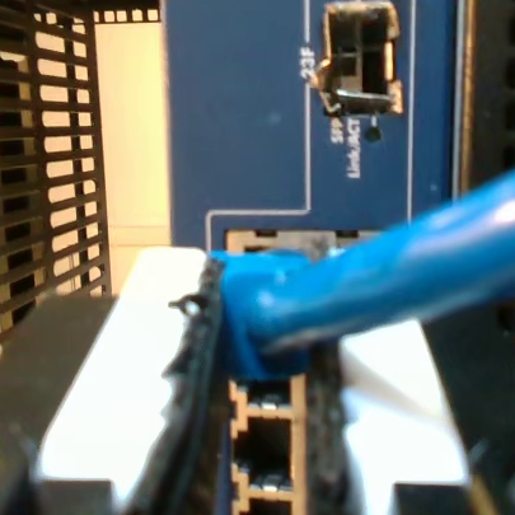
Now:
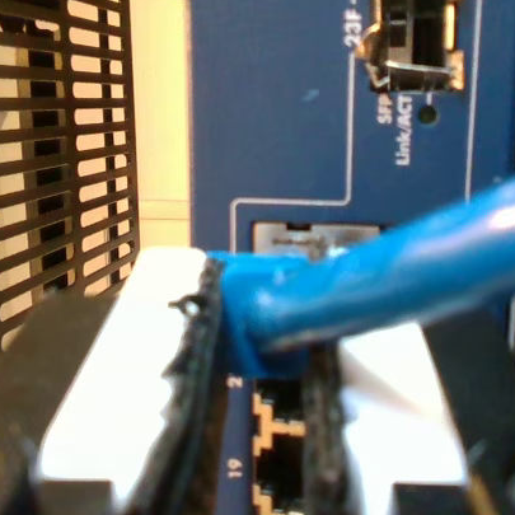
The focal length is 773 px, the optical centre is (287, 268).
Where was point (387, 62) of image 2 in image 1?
[338, 91]
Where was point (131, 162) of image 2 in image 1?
[100, 187]
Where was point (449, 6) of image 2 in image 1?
[388, 44]
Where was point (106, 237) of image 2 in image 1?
[77, 261]
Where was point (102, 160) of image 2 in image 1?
[71, 187]
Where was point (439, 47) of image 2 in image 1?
[381, 78]
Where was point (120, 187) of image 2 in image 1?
[89, 212]
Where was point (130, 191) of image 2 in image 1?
[99, 216]
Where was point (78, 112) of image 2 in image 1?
[47, 140]
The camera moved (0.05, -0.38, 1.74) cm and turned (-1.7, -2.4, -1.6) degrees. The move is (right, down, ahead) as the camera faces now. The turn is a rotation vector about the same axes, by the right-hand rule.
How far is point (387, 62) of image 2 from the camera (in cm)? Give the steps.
Match in image 1: (338, 91)
Lens distortion: small
With the camera's turn undone = (338, 91) rotated by (1.7, 2.4, 1.6) degrees = (376, 68)
Disparity in x = 376 - 387 = -11 px
Pixels from centre = 376 - 287 = 89 px
Depth = (focal length × move right - pixels from centre × move ahead) / disparity = (773 × 0.05 - 89 × 1.74) / (-11) = (38.65 - 154.86) / (-11) = -116.21 / (-11) = 10.6 cm
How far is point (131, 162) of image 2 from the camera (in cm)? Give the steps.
Match in image 1: (100, 187)
Lens distortion: small
With the camera's turn undone = (100, 187) rotated by (1.7, 2.4, 1.6) degrees = (136, 160)
Disparity in x = 136 - 131 = 5 px, too small to triangulate
Depth by eye ≈ 55.6 cm
